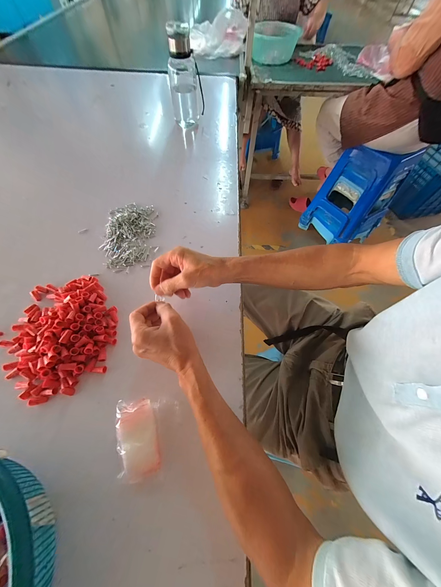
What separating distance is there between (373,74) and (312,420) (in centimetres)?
177.8

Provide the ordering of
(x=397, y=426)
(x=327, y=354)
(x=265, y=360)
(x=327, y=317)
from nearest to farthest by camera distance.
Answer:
(x=397, y=426)
(x=327, y=354)
(x=327, y=317)
(x=265, y=360)

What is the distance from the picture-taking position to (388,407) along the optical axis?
24.9 cm

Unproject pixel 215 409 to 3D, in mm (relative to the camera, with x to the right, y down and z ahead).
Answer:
(-6, 153, 262)

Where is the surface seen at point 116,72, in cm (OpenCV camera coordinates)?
(-50.6, -107.6, 97.0)

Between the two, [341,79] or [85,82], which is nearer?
[85,82]

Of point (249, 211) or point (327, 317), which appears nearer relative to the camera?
point (327, 317)

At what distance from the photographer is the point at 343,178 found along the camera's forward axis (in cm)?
116.0

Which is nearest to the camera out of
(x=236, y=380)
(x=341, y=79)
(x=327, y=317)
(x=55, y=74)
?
(x=236, y=380)

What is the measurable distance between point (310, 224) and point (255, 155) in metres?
1.010

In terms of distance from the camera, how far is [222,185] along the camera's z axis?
0.581 metres

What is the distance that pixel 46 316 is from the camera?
36.1 centimetres

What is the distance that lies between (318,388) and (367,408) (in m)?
0.100

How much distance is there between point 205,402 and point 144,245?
0.365m

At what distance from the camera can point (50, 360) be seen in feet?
1.032

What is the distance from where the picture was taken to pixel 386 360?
281mm

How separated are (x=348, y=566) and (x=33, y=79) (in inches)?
72.80

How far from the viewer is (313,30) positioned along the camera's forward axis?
126.7 cm

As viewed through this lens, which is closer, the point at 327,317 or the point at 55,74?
the point at 327,317

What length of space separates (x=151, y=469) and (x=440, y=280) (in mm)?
434

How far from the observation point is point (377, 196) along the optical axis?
3.788 feet

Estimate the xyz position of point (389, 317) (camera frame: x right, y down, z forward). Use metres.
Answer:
(0.253, 0.037, 0.299)

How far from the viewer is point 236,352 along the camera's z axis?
35.5 centimetres
